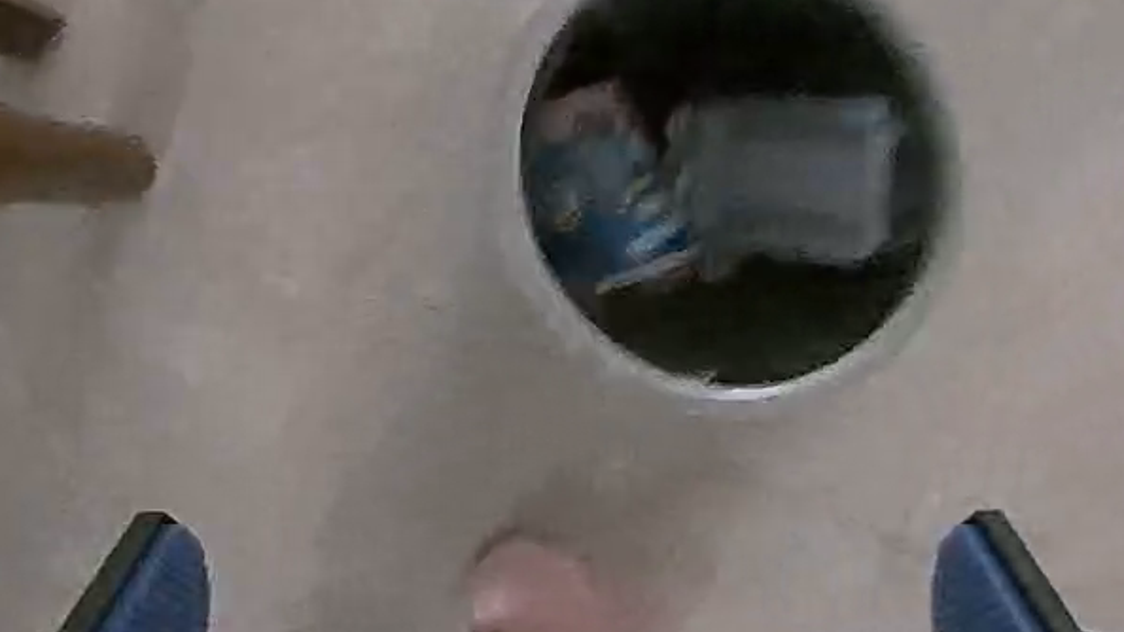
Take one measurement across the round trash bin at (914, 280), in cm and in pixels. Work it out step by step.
Real size ≈ 23.2 cm
Edges: (581, 0), (885, 330)
Size in pixels = √((885 − 581)² + (330 − 0)²) = 449 px
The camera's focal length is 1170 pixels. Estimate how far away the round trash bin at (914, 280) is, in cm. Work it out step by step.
Distance from the camera = focal length × real size ÷ size in pixels = 1170 × 23.2 ÷ 449 = 60.5 cm
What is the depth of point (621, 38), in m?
0.612
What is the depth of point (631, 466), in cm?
80.7
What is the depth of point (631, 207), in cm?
65.1
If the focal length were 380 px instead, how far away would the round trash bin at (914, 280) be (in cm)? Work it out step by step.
Distance from the camera = focal length × real size ÷ size in pixels = 380 × 23.2 ÷ 449 = 19.6 cm
